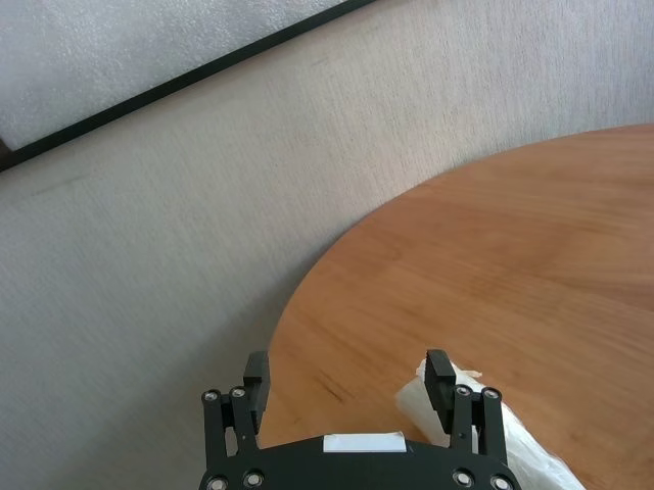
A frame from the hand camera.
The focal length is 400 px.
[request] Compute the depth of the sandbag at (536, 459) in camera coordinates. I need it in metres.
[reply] 0.194 m or so.
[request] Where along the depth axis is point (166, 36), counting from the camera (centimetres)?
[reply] About 38.3 cm from the camera.
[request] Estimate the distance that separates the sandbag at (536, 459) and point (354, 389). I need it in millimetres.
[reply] Roughly 150 mm.
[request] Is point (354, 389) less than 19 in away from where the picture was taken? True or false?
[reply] true
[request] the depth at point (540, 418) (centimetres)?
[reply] It's 24.9 cm away.
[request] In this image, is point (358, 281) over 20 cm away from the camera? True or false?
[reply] true
